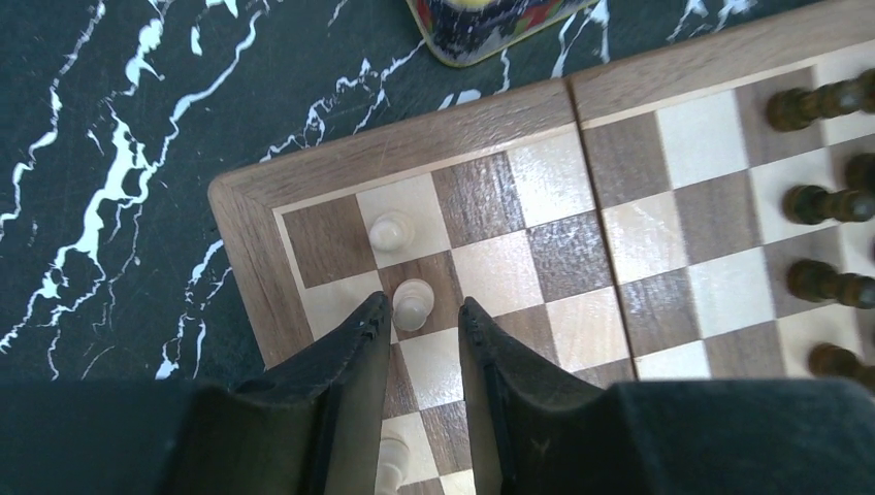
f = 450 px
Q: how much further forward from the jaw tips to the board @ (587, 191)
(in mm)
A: 44 millimeters
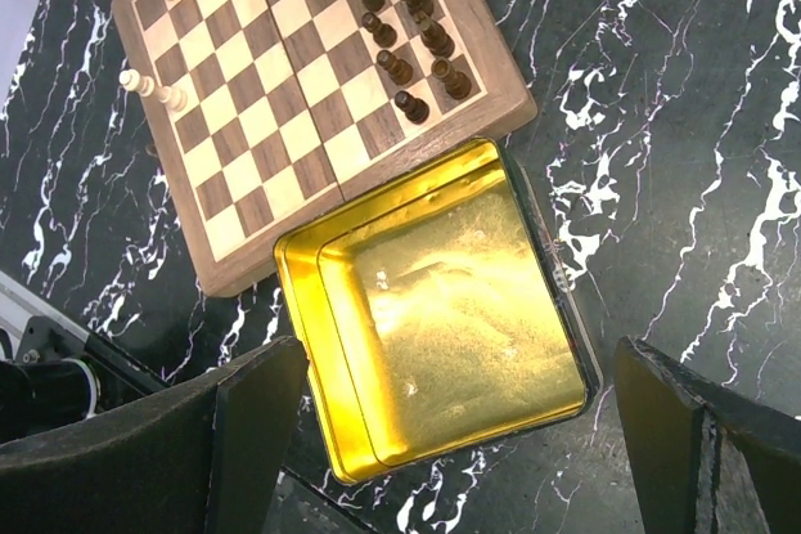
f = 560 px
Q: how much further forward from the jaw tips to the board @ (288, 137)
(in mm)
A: 263 millimeters
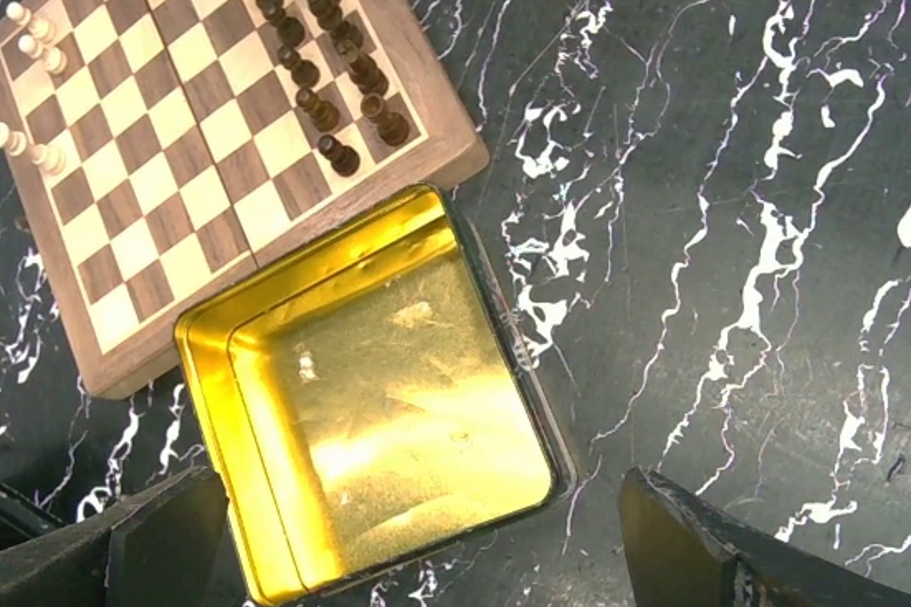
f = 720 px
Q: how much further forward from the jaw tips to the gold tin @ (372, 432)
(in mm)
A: 165 millimeters
